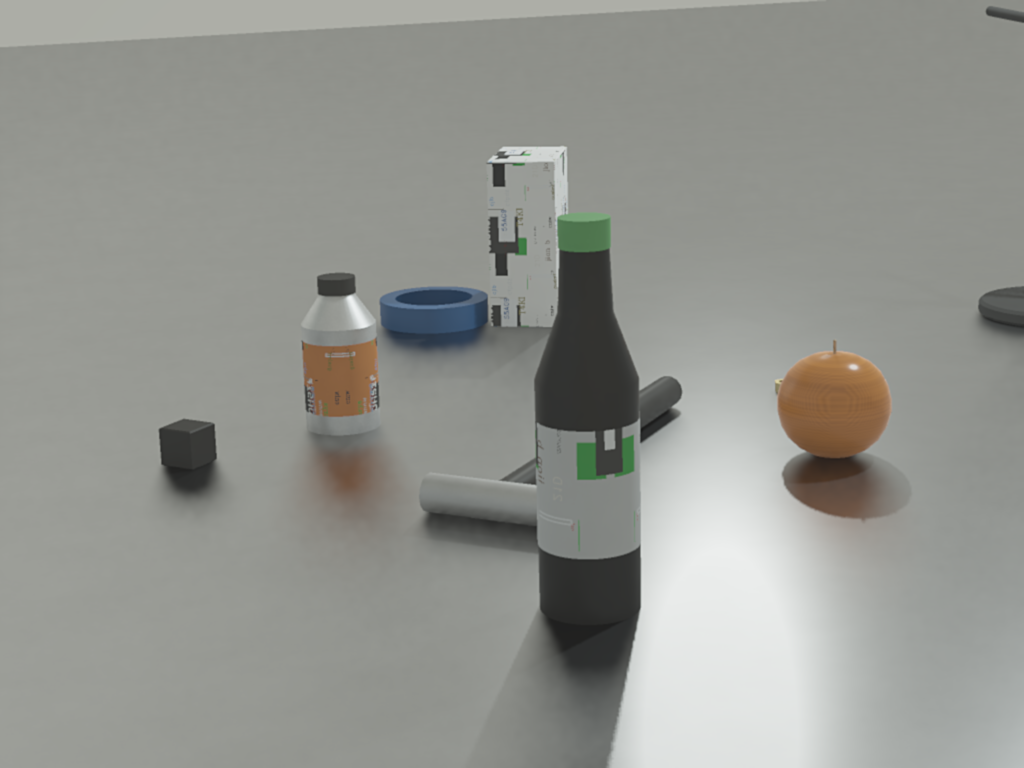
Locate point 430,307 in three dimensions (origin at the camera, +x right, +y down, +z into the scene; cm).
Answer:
(-7.8, -7.3, 181.3)

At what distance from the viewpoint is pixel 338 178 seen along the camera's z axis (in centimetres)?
282.0

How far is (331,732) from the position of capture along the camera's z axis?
3.133 ft

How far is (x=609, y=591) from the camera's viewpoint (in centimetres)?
108.1

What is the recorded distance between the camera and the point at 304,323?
1.475m

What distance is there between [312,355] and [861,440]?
42.5 centimetres

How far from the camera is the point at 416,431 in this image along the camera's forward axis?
4.869ft

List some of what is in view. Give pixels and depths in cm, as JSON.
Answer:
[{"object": "block", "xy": [187, 444], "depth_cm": 139.5}]

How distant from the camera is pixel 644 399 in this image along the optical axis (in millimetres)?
1468

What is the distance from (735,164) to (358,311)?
147.8 cm

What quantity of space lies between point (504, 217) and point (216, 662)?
32.77 inches

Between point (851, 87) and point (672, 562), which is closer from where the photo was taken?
point (672, 562)

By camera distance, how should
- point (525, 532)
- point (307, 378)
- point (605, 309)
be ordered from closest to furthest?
point (605, 309)
point (525, 532)
point (307, 378)

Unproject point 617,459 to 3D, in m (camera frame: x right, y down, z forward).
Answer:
(0.059, 0.042, 1.064)

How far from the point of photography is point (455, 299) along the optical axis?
189.1 centimetres

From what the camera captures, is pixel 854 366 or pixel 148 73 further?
pixel 148 73

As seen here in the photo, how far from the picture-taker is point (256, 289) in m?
2.038
